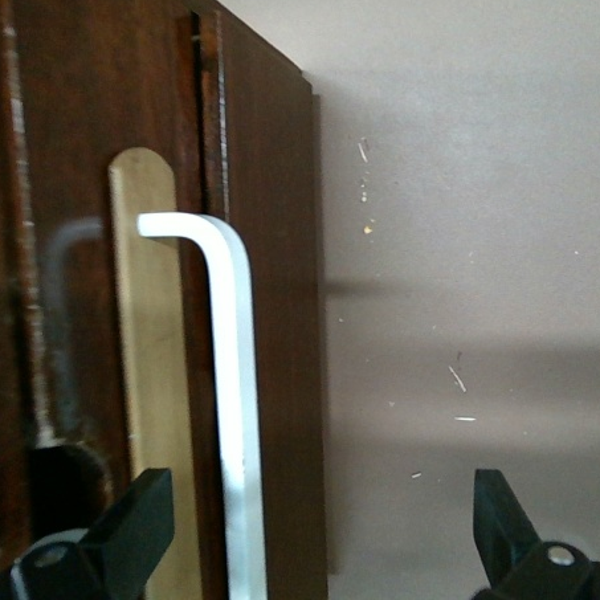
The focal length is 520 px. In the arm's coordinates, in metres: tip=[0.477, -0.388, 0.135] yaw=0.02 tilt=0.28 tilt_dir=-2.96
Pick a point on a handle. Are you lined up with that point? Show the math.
Handle: pixel (227, 261)
Going straight down, the gripper lands at: (405, 361)
Gap right in the image ≈ -0.024 m
Gap up in the image ≈ 0.071 m
Image right, in the arm's axes = (cos(yaw), sin(yaw)) = (cos(0.02), sin(0.02)) = (1.000, 0.020)
Image up, in the arm's axes = (-sin(yaw), cos(yaw)) = (-0.020, 1.000)
Move = gap right * image right + gap up * image up = -0.024 * (1.000, 0.020) + 0.071 * (-0.020, 1.000) = (-0.025, 0.071) m
New position = tip + move = (0.477, -0.388) + (-0.025, 0.071) = (0.452, -0.317) m
Distance to move = sqrt((-0.025)^2 + 0.071^2) = 0.075 m
Lined up (within 0.02 m)? 0.075 >= 0.02, so no
